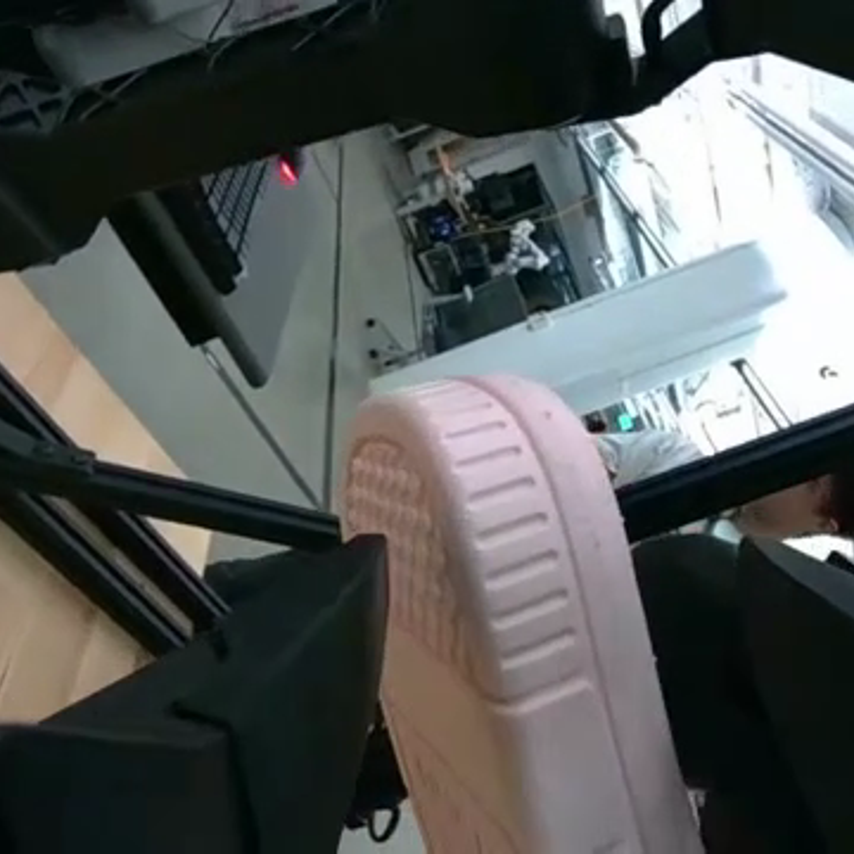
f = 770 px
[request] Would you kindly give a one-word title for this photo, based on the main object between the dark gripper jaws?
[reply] Shoe
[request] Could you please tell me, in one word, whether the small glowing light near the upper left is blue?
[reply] No
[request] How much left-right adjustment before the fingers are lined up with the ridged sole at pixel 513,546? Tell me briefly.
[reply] 0.8 cm left, more or less.
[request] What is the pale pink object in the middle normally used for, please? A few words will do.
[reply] Wearing on the foot
